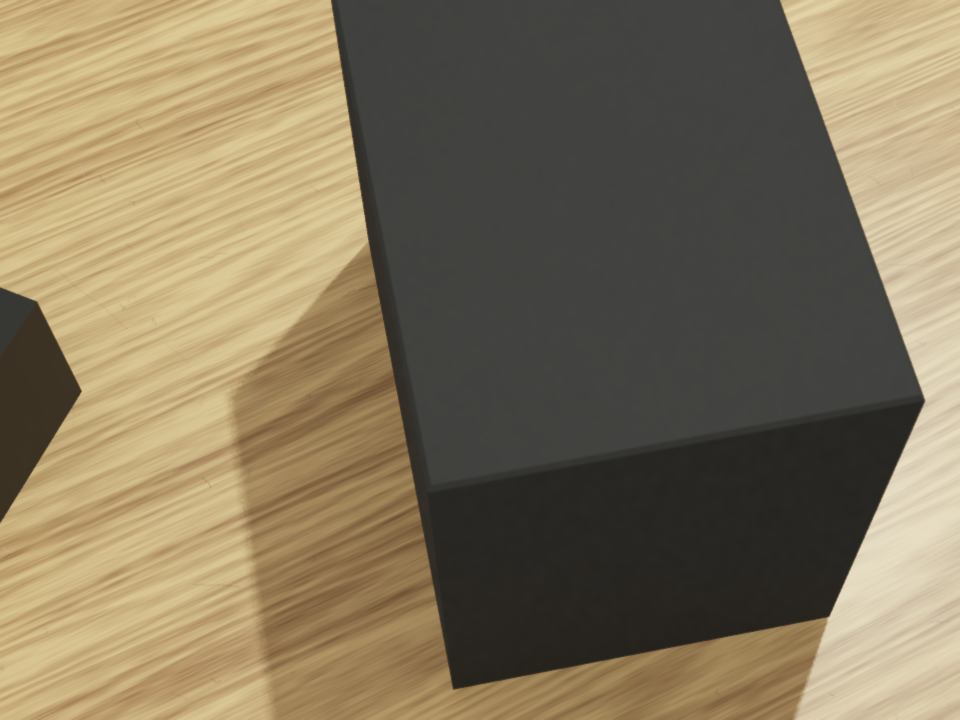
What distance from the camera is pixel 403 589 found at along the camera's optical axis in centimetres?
35.3

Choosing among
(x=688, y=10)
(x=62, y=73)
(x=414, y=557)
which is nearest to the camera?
(x=688, y=10)

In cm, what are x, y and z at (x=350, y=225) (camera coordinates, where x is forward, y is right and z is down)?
(39.8, -3.1, -3.2)

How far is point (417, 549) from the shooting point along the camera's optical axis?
357 millimetres

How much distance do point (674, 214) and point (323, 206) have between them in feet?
0.463

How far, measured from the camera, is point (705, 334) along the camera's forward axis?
26.8cm

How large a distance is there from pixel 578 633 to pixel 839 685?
57mm

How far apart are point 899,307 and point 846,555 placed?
8.7cm

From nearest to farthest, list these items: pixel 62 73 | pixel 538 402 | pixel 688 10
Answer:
pixel 538 402
pixel 688 10
pixel 62 73

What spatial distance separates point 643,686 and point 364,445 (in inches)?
3.19

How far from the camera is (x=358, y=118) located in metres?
0.291

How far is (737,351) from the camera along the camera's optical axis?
0.266m

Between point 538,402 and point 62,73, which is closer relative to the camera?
point 538,402

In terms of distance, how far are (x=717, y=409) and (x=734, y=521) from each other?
0.036 m

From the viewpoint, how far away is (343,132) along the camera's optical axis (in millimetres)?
412

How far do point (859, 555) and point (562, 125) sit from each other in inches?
4.88

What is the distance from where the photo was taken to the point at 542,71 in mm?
295

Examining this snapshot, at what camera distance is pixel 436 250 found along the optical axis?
0.277 m

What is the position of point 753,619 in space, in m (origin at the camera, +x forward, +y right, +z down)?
(0.339, 0.055, 0.053)

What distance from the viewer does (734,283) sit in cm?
27.2

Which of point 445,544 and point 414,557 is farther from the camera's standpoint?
point 414,557

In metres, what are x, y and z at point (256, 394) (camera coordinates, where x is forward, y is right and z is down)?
(0.377, -0.050, 0.008)
